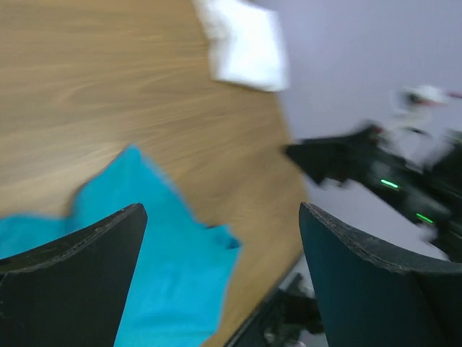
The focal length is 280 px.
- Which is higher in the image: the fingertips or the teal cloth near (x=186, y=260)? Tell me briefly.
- In the image, the fingertips appear higher than the teal cloth near (x=186, y=260).
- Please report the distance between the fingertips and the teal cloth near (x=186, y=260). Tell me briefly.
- Distance from the fingertips to the teal cloth near (x=186, y=260): 0.312m.
